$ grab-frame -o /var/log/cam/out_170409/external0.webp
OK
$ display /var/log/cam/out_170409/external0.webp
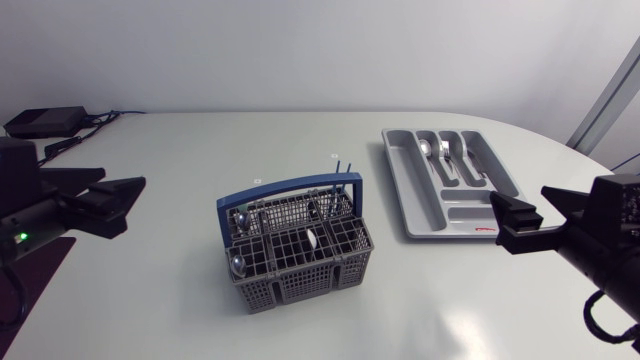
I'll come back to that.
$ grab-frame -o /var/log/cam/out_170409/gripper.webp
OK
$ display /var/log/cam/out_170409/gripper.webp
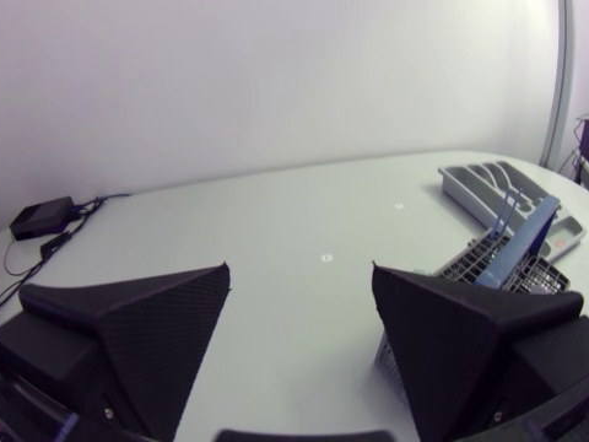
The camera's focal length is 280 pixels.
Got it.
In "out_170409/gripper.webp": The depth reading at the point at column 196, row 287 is 8cm.
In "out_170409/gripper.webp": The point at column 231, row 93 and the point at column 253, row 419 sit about 67cm from each other.
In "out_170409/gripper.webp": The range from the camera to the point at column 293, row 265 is 47cm.
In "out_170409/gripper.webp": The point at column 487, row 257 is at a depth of 28cm.
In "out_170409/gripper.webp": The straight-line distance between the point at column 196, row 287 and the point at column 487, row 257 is 33cm.
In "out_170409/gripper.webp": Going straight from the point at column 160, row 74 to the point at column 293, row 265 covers 56cm.
